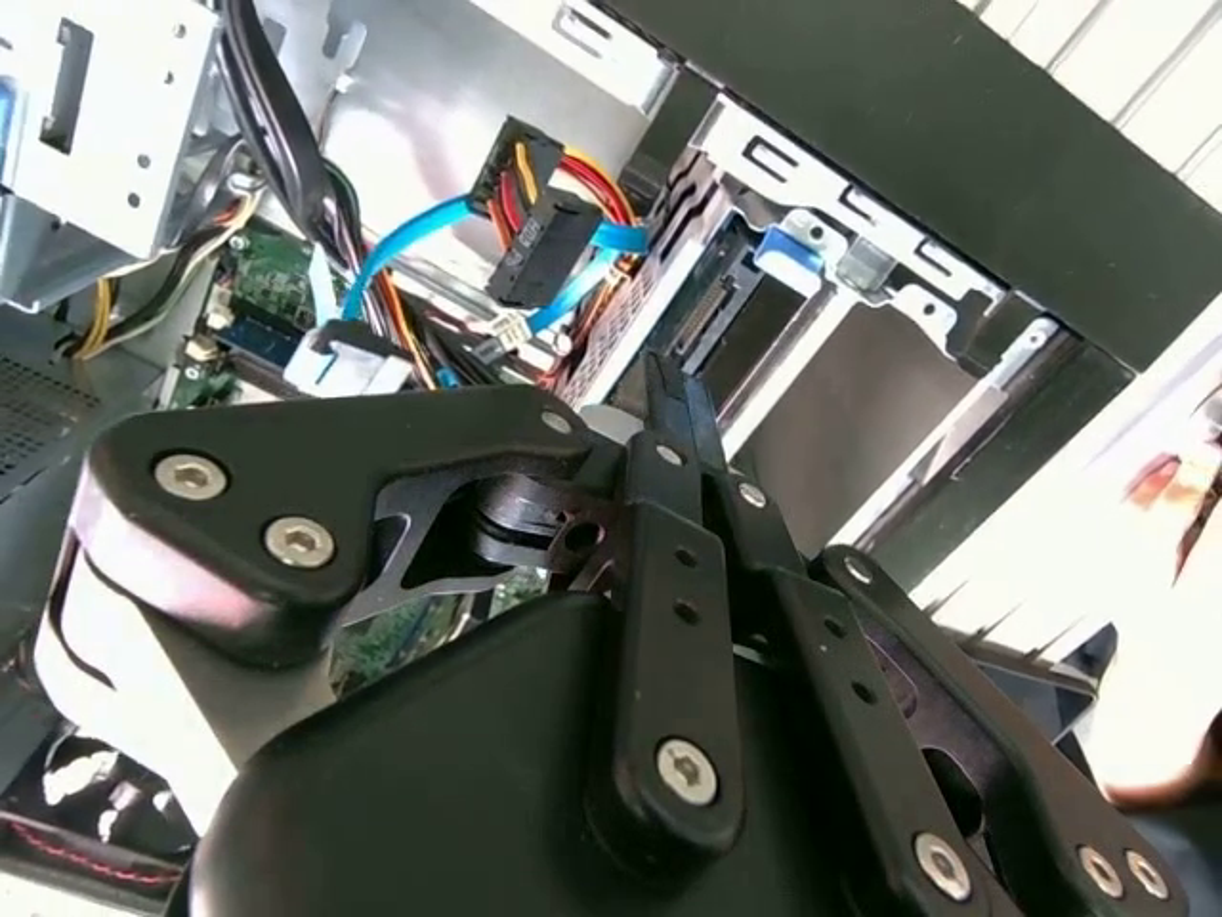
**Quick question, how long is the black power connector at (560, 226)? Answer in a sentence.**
The maximum extent of the black power connector at (560, 226) is roughly 2.4 centimeters.

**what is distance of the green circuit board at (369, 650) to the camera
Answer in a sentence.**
Relative to the camera, the green circuit board at (369, 650) sits at a depth of 44.9 centimeters.

